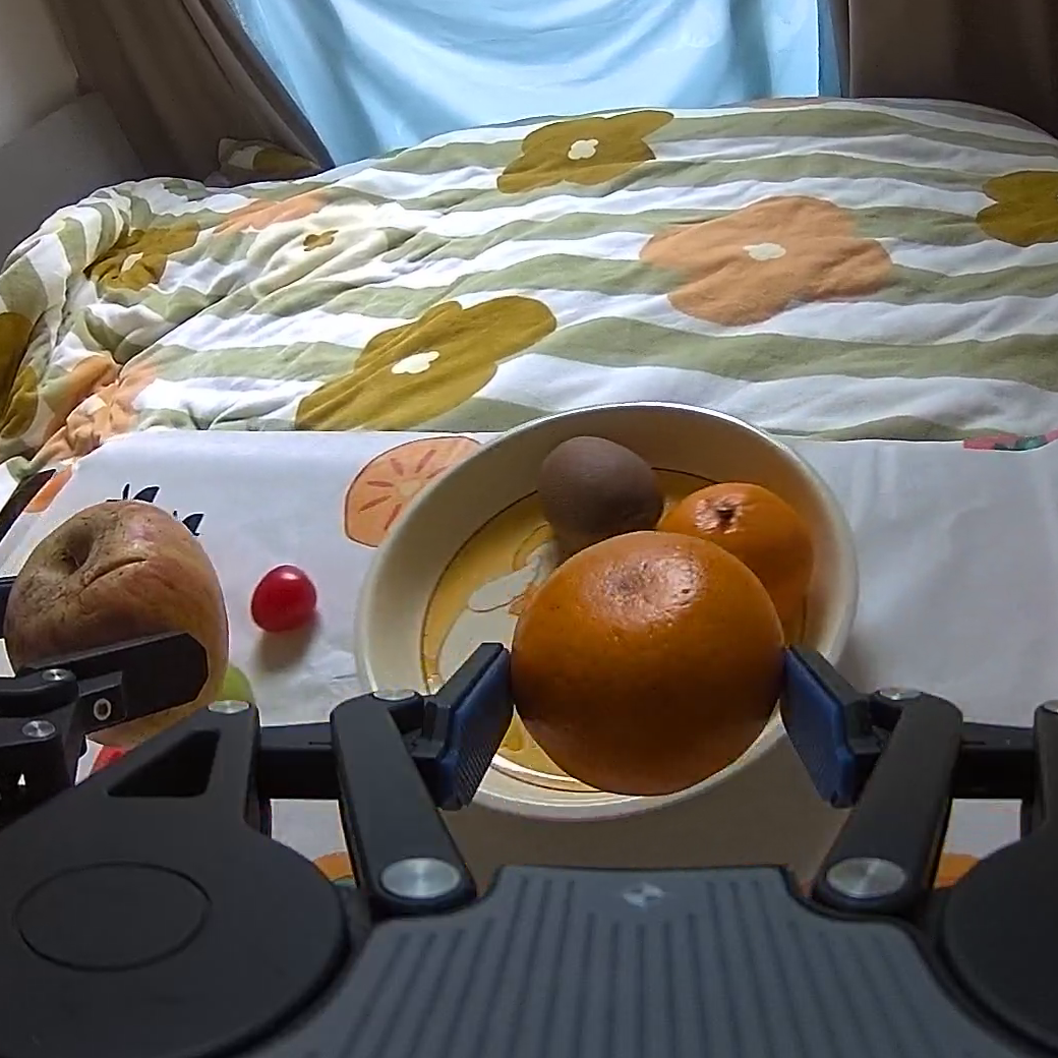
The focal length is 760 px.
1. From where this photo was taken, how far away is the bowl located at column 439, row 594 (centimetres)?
32.9 cm
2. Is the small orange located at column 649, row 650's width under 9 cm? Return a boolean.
true
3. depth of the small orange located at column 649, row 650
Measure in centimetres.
12.2 cm
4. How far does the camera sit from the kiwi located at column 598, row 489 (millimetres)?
316 mm
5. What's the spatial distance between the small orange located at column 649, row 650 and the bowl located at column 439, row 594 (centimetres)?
22.8 cm
